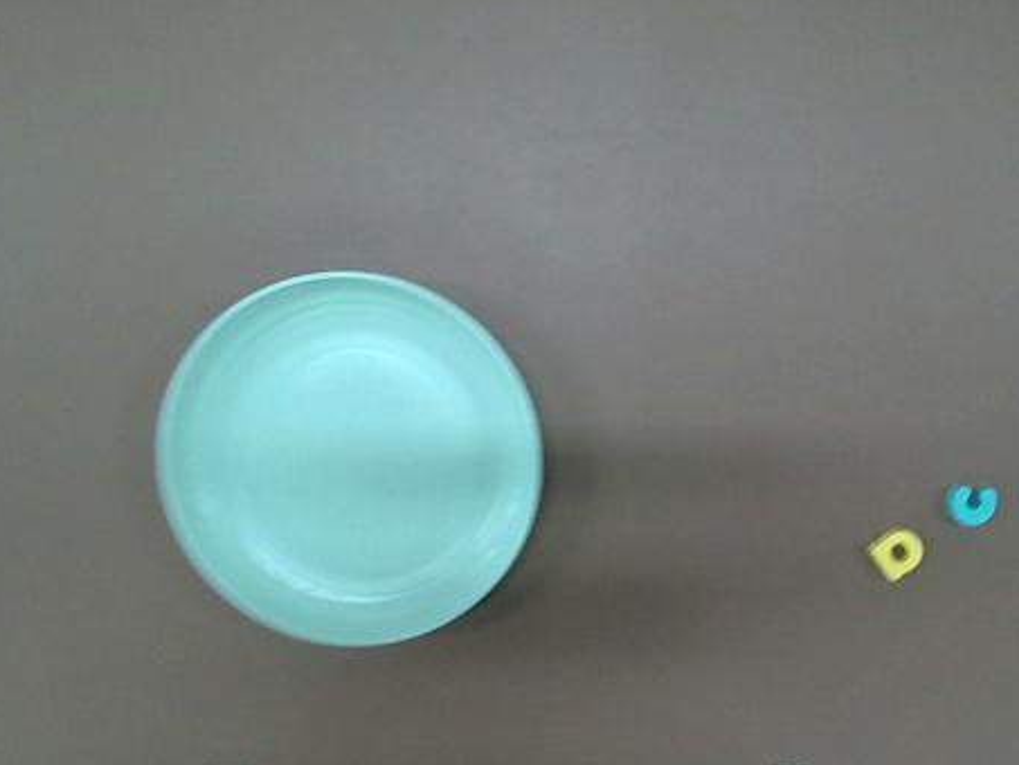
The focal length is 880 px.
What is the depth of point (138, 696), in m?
0.500
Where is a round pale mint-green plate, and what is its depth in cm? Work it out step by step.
Pixel: (349, 437)
Edge pixels: (156, 459), (540, 459)
Apparent span = 540 - 156 = 384 px
Actual span ≈ 19.8 cm
Depth = focal length · actual span / apparent span = 880 · 19.8 / 384 = 45.4 cm
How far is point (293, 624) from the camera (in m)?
0.469
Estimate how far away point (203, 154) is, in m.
0.449
